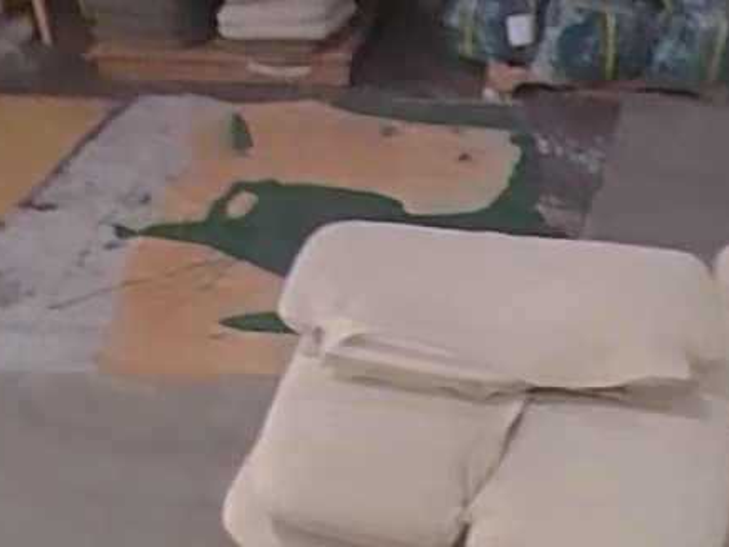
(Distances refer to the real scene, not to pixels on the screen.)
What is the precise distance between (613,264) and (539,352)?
0.462 feet

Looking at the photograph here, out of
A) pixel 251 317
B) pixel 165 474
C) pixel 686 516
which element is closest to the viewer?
pixel 686 516

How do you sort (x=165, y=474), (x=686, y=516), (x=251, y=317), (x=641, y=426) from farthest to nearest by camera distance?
(x=251, y=317) > (x=165, y=474) > (x=641, y=426) > (x=686, y=516)

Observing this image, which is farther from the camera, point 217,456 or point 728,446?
point 217,456

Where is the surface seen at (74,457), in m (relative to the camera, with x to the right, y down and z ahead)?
(-0.603, 0.384, 2.086)

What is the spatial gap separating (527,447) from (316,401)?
0.207 metres

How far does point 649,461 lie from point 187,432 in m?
1.393

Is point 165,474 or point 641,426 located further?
point 165,474

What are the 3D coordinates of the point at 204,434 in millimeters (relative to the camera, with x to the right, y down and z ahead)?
(-338, 341, 2108)

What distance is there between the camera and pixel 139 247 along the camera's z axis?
2.712 m

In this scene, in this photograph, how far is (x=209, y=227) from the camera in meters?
2.942

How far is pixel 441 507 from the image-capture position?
0.840 m

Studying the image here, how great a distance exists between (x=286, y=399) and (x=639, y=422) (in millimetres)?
338

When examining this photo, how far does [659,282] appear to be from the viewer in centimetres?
101.4

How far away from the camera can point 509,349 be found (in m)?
0.963

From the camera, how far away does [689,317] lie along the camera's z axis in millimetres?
989

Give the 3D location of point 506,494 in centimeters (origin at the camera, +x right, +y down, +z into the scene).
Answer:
(12.3, 19.2, 85.4)

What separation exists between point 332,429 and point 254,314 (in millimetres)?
1606

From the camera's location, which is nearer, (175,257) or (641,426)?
(641,426)

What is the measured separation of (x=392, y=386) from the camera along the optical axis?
3.235 ft

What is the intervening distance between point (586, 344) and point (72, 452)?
56.72 inches

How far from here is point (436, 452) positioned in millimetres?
889

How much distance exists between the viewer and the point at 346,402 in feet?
3.123
